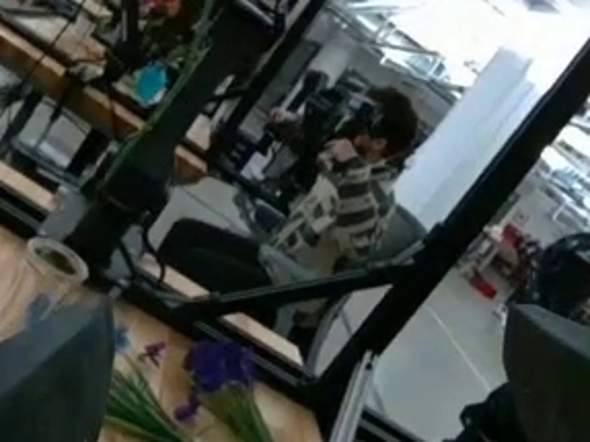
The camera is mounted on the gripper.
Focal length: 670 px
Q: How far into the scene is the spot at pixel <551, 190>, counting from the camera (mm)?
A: 4838 mm
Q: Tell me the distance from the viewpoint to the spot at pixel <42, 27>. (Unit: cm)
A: 205.1 cm
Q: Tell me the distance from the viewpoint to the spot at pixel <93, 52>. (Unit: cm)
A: 212.6 cm
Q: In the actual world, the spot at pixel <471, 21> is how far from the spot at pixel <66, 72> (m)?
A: 3.754 m
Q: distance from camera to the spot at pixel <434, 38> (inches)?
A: 194.7 in
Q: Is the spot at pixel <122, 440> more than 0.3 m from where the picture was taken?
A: yes
